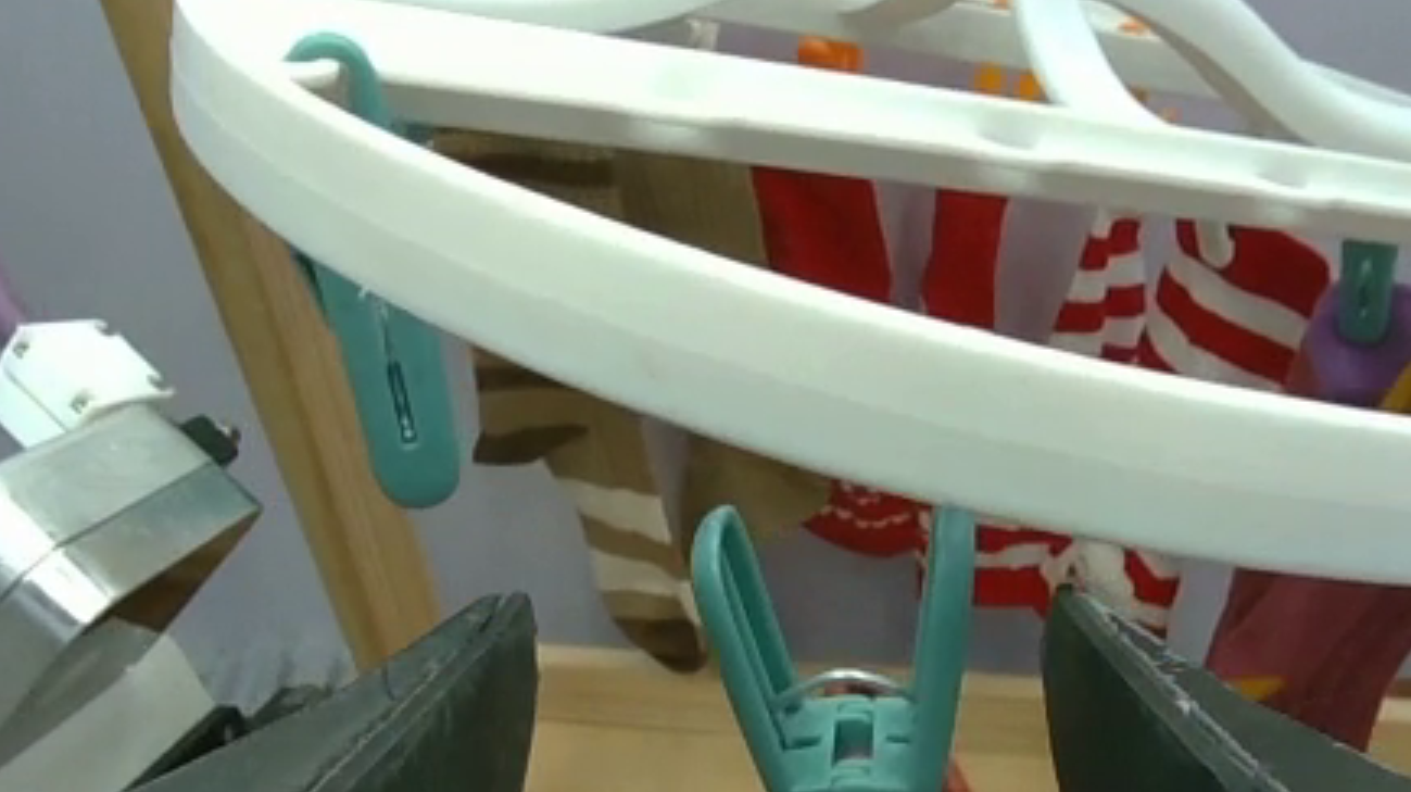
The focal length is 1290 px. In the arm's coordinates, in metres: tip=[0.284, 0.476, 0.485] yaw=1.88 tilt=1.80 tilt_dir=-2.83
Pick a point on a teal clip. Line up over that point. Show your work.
Teal clip: at (845, 770)
Spot straight below the gripper: (785, 710)
Error right in the picture ~ 0.007 m
Error up in the picture ~ -0.007 m
Picture right, in the arm's axes = (cos(yaw), sin(yaw)) = (cos(1.88), sin(1.88)) = (-0.304, 0.953)
Picture up, in the arm's axes = (-sin(yaw), cos(yaw)) = (-0.953, -0.304)
Move = error right * picture right + error up * picture up = 0.007 * (-0.304, 0.953) + (-0.007) * (-0.953, -0.304) = (0.005, 0.009) m
New position = tip + move = (0.284, 0.476) + (0.005, 0.009) = (0.289, 0.485) m
Length of the move = sqrt(0.005**2 + 0.009**2) = 0.010 m
Lined up before moving (within 0.02 m)? 0.010 < 0.02, so yes
